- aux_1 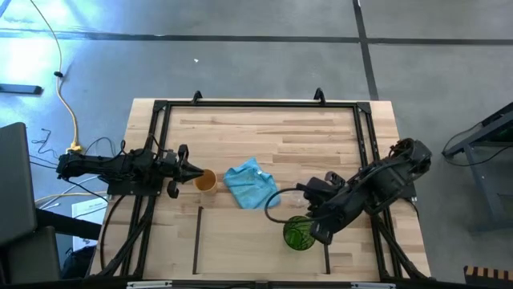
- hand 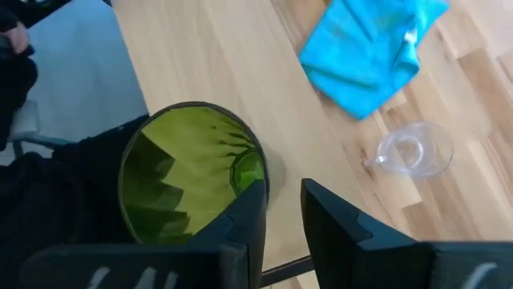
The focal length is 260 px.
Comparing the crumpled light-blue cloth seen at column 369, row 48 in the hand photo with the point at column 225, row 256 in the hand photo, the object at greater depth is the crumpled light-blue cloth seen at column 369, row 48 in the hand photo.
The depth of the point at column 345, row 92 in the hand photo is 418 mm.
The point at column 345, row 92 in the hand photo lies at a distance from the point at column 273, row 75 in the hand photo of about 167 mm.
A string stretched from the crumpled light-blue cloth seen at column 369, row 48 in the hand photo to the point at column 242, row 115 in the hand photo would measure 247 mm.
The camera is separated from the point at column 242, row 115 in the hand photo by 309 mm.
